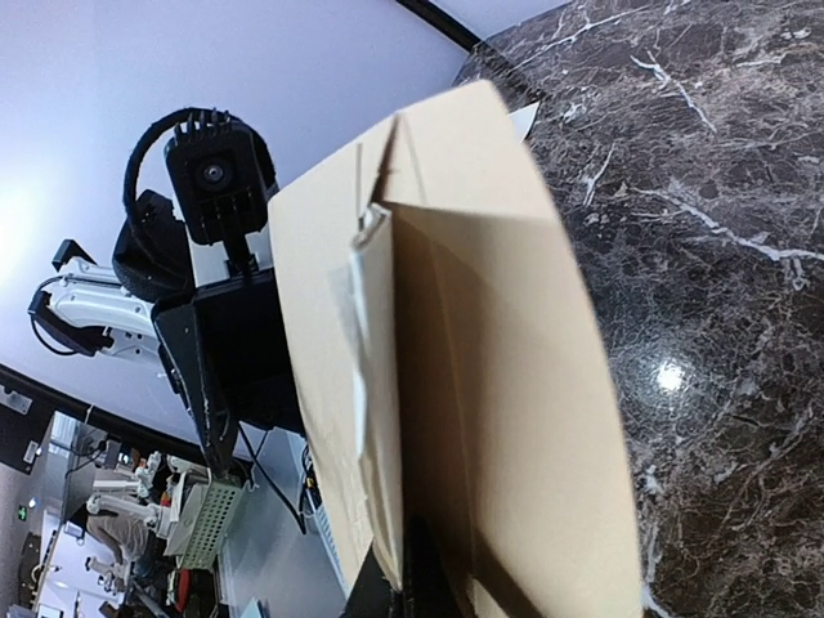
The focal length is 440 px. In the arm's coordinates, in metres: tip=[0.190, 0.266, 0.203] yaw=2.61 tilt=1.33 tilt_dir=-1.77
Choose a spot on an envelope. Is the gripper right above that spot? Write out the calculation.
Envelope: at (458, 408)
Going straight down, the gripper lands at: (686, 547)
Gap right in the picture ≈ 0.036 m, ignoring height (the point only appears left of the landing spot because of the viewpoint)
Gap up in the picture ≈ 0.013 m
Picture right, in the arm's axes = (cos(yaw), sin(yaw)) = (cos(2.61), sin(2.61)) = (-0.862, 0.507)
Picture up, in the arm's axes = (-sin(yaw), cos(yaw)) = (-0.507, -0.862)
Move = gap right * picture right + gap up * picture up = 0.036 * (-0.862, 0.507) + 0.013 * (-0.507, -0.862) = (-0.038, 0.007) m
New position = tip + move = (0.190, 0.266) + (-0.038, 0.007) = (0.152, 0.273) m
Length of the move = sqrt((-0.038)^2 + 0.007^2) = 0.039 m
Lined up (within 0.02 m)? 0.039 >= 0.02, so no
